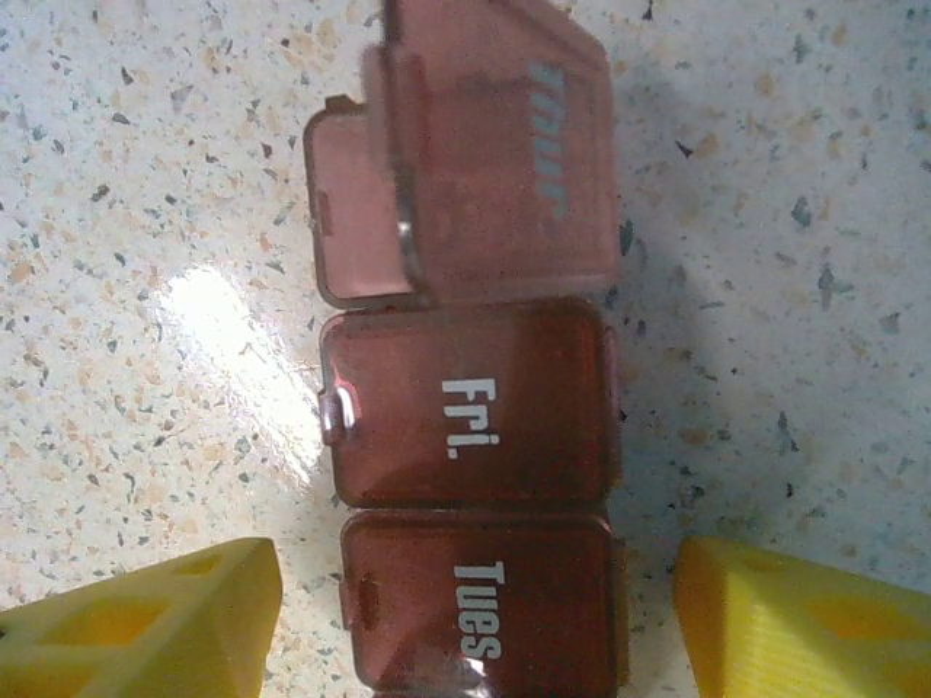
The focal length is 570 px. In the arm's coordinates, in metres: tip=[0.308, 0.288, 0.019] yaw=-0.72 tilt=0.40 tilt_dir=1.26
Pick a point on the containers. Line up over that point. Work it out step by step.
Containers: at (467, 422)
Spot straight below the gripper: (476, 566)
Offset right in the picture ≈ 0.002 m
Offset up in the picture ≈ 0.027 m
Picture right, in the arm's axes = (cos(yaw), sin(yaw)) = (cos(-0.72), sin(-0.72)) = (0.752, -0.659)
Picture up, in the arm's axes = (-sin(yaw), cos(yaw)) = (0.659, 0.752)
Move = offset right · picture right + offset up · picture up = 0.002 · (0.752, -0.659) + 0.027 · (0.659, 0.752) = (0.019, 0.019) m
New position = tip + move = (0.308, 0.288) + (0.019, 0.019) = (0.327, 0.307) m
Length of the move = √(0.019² + 0.019²) = 0.027 m
Lined up to begin with (within 0.02 m)? 0.027 ≥ 0.02, so no
